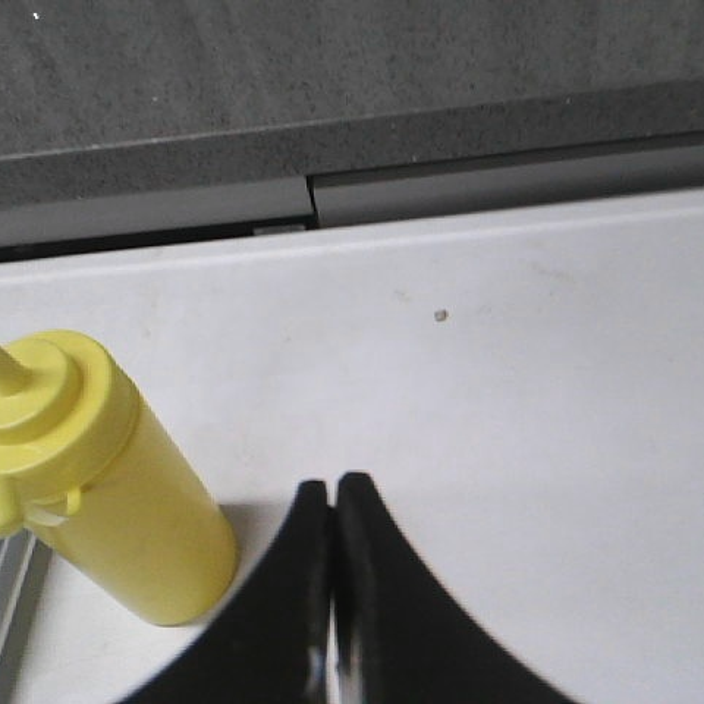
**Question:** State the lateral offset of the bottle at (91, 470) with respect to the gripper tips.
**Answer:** left: 8.4 centimetres

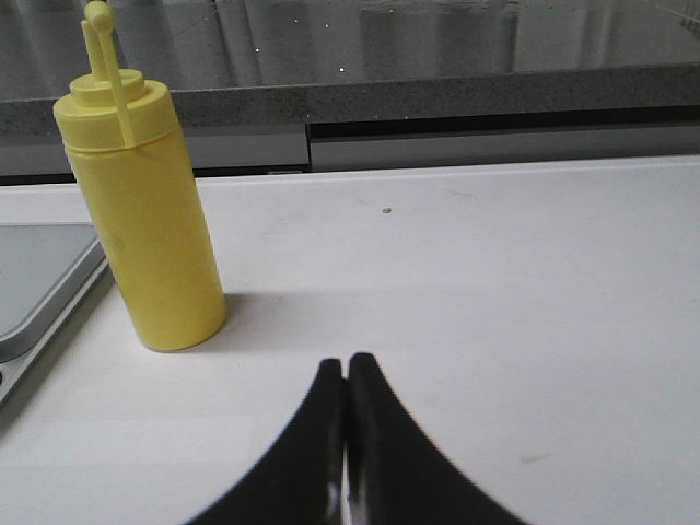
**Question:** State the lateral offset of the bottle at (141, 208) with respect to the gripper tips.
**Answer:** left: 11.8 centimetres

